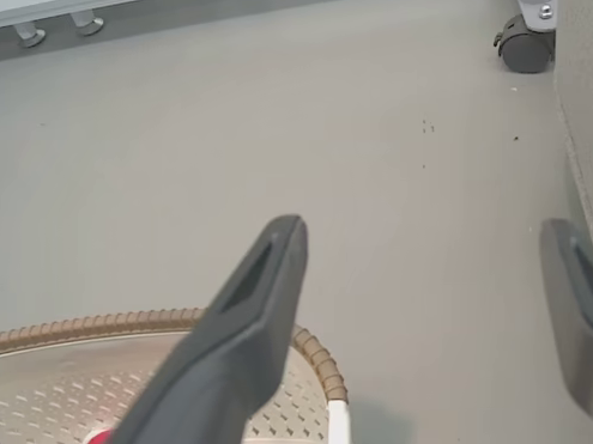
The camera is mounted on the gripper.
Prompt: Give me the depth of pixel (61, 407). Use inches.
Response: 16.4 in

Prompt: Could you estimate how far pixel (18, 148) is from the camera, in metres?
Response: 0.747 m

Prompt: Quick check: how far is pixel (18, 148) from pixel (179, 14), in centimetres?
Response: 27.2 cm

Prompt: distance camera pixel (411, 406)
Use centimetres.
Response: 42.0 cm

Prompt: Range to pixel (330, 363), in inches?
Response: 11.6 in

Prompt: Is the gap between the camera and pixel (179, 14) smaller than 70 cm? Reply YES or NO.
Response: NO

